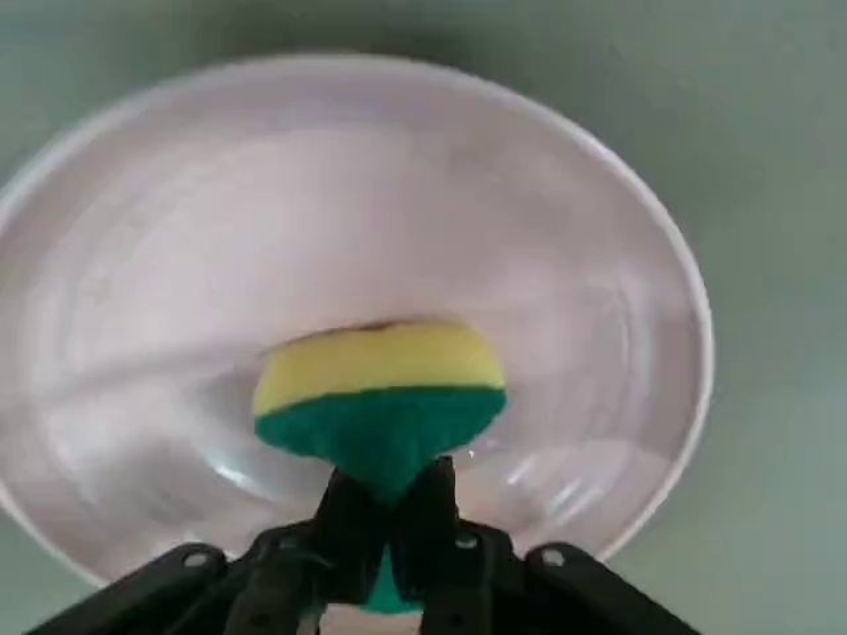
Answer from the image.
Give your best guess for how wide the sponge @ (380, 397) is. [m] about 0.06 metres
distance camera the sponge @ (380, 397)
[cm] about 14 centimetres
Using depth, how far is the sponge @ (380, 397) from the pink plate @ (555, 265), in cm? about 6 centimetres
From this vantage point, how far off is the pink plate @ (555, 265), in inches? about 5 inches
